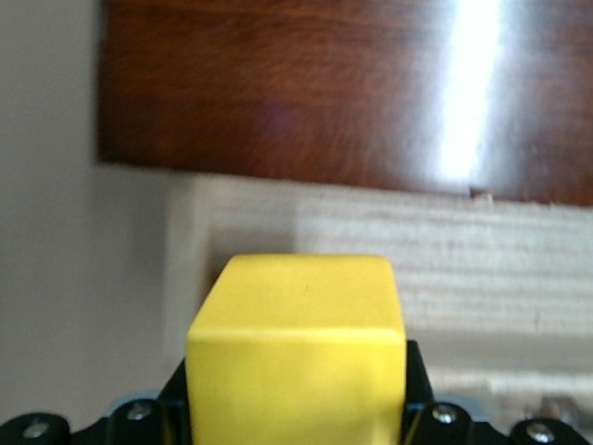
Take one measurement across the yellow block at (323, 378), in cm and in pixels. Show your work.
Actual size ≈ 4.9 cm
Endpoints: (188, 378), (404, 378)
Size in pixels = 404 − 188 = 216 px
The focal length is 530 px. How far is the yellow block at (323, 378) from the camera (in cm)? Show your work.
Depth = focal length × actual size / size in pixels = 530 × 4.9 / 216 = 12.0 cm
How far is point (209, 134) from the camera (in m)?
0.147
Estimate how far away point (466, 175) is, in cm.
15.3
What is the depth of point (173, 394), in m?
0.125
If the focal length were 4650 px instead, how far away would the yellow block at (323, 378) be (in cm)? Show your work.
Depth = focal length × actual size / size in pixels = 4650 × 4.9 / 216 = 105.5 cm
